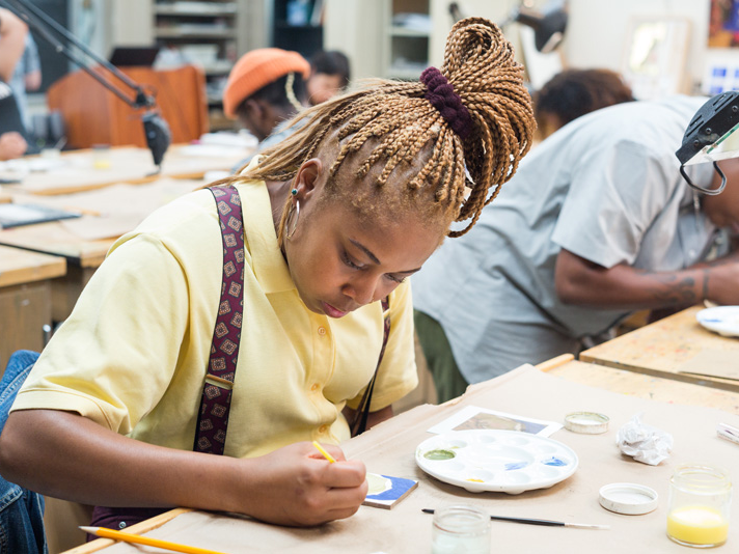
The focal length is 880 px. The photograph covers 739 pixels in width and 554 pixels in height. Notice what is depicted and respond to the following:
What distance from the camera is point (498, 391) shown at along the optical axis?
1.50m

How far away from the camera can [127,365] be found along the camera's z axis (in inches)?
42.3

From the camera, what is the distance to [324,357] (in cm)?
130

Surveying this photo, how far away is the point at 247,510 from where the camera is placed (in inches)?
40.5

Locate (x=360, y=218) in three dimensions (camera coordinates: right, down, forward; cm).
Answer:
(-1, -7, 111)

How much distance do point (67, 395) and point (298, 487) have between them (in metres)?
0.29

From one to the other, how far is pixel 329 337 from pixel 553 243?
97 cm

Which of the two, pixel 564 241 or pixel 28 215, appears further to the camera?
pixel 28 215

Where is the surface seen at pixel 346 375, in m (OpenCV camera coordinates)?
(-0.04, 0.15, 1.36)

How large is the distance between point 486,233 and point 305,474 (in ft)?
4.47

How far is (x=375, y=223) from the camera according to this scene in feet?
3.62

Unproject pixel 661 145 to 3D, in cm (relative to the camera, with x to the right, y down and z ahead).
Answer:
(66, -30, 199)

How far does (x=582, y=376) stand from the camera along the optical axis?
5.43 ft

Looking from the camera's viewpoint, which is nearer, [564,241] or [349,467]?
[349,467]

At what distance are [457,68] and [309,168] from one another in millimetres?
251

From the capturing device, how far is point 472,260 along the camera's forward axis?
2.29m

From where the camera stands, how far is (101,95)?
18.3 ft

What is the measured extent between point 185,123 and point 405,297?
195 inches

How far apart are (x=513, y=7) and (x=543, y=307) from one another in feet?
11.5

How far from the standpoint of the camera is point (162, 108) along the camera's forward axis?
19.6 ft

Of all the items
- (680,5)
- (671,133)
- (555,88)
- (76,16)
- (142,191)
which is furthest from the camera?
(76,16)

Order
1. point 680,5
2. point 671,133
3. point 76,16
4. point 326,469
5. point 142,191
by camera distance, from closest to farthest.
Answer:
1. point 326,469
2. point 671,133
3. point 142,191
4. point 680,5
5. point 76,16

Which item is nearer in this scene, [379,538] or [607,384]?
[379,538]
